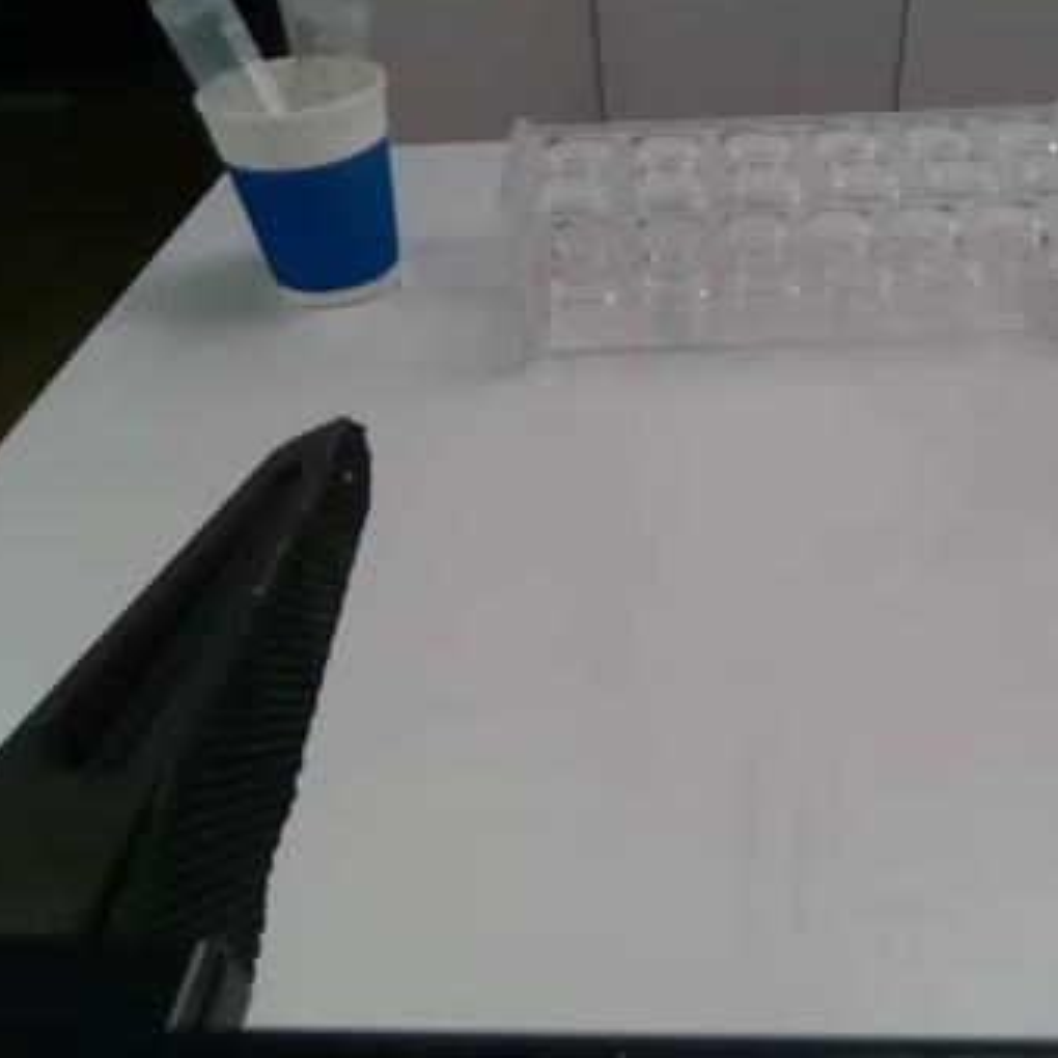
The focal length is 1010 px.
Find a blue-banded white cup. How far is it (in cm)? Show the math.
Pixel: (306, 157)
Edges: (288, 59), (309, 304)
Size in the image = sqrt((309 - 288)^2 + (304 - 59)^2) = 246 px
Physical size: about 10.6 cm
Distance from the camera = focal length * physical size / size in the image = 1010 * 10.6 / 246 = 43.5 cm
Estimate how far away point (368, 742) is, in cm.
27.8
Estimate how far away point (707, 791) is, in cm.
26.2
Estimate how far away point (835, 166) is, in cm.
39.3
